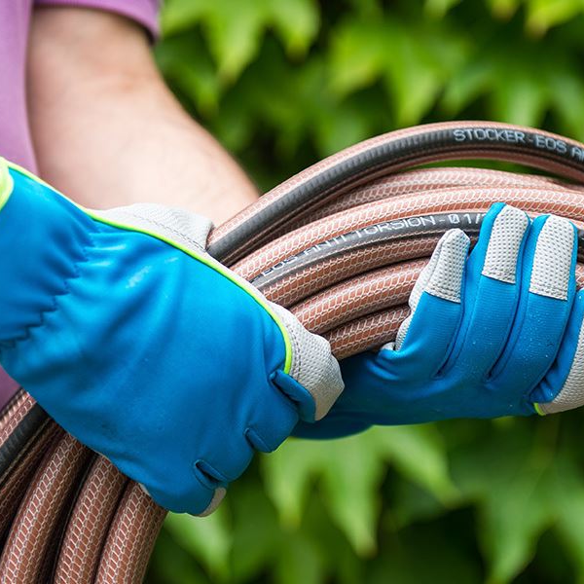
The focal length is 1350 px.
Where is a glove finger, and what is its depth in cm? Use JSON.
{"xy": [538, 306], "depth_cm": 71.0}
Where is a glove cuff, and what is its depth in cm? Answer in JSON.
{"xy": [2, 263], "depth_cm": 62.4}
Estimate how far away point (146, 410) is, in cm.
66.1
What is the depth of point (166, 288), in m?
0.659
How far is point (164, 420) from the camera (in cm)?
66.3
